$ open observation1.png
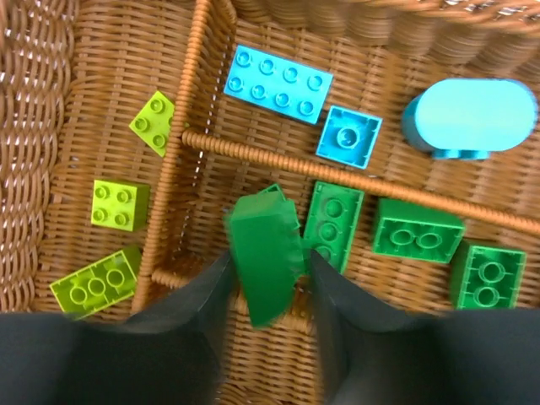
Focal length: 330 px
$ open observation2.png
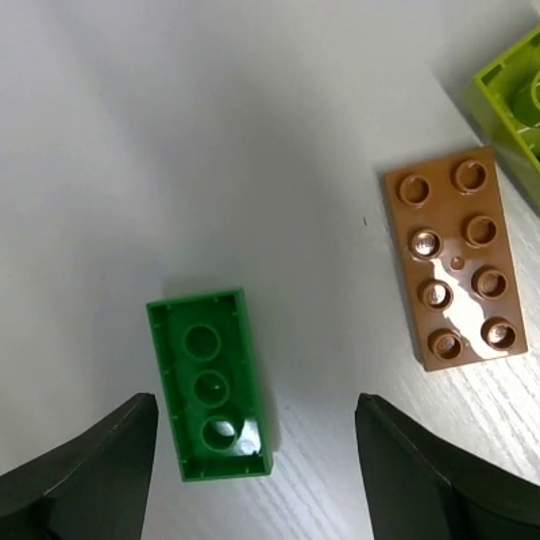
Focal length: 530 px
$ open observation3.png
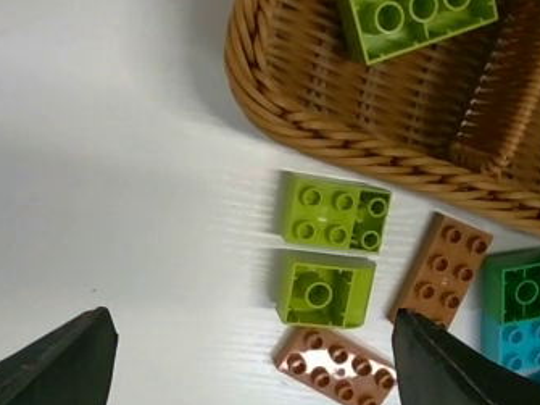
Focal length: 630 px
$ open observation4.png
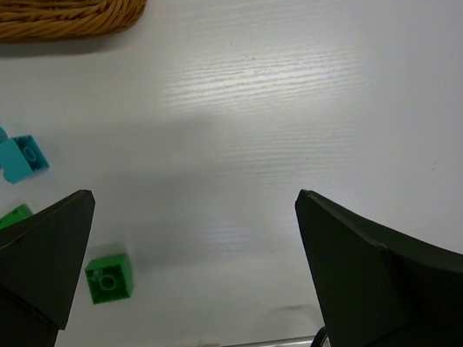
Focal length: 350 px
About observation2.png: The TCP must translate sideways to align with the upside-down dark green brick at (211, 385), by 1.5 cm left.
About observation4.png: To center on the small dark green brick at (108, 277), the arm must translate left.
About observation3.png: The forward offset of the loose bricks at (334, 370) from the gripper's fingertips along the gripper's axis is 8.1 cm.
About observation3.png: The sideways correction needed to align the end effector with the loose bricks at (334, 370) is 3.6 cm right.
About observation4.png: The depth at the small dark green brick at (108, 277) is 28.2 cm.
